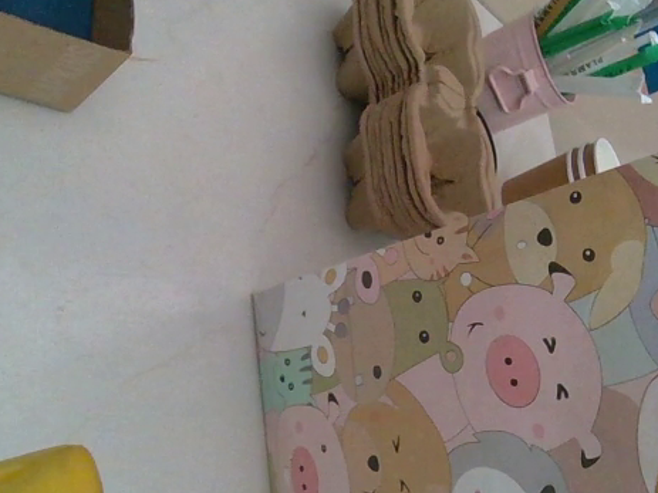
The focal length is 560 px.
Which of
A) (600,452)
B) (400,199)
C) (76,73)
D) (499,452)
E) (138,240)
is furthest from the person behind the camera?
(400,199)

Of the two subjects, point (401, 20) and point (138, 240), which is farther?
point (401, 20)

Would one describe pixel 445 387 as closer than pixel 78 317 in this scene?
Yes

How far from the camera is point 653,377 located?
17.4cm

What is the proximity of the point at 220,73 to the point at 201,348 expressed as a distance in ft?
0.56

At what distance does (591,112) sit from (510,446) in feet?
2.53

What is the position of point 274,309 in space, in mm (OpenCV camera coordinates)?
(-29, 34, 308)

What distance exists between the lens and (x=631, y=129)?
0.80 metres

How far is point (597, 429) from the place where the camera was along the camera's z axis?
7.24 inches

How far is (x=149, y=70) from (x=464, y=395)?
23.7 cm

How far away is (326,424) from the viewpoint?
26.9 cm

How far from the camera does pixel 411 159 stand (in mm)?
345

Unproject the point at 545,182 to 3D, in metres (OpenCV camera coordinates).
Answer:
(0.217, -0.064, 0.548)

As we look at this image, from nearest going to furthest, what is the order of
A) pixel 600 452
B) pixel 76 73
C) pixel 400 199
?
pixel 600 452
pixel 76 73
pixel 400 199

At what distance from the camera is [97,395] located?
248mm

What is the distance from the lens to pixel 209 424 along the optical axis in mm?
283

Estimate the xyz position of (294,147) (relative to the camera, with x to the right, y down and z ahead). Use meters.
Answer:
(-0.023, -0.067, 0.384)

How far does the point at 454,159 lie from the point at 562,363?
0.824ft

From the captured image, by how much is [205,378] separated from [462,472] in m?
0.14

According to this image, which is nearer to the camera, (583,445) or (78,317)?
(583,445)

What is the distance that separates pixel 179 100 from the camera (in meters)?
0.32

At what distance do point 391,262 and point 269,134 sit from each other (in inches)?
6.18

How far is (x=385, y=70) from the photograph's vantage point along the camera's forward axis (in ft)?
1.27
